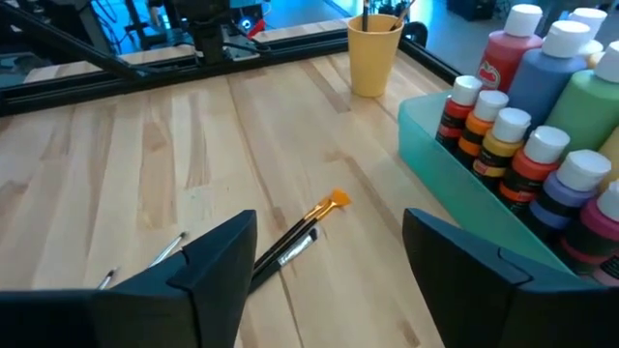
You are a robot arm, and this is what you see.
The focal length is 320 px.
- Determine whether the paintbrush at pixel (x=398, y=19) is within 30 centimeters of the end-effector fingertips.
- no
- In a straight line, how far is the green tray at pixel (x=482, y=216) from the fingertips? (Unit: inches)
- 8.9 inches
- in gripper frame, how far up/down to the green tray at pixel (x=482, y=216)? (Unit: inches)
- down 3.2 inches
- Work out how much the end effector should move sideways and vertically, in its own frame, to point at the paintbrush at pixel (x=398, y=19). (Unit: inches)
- right 4.6 inches / up 3.9 inches
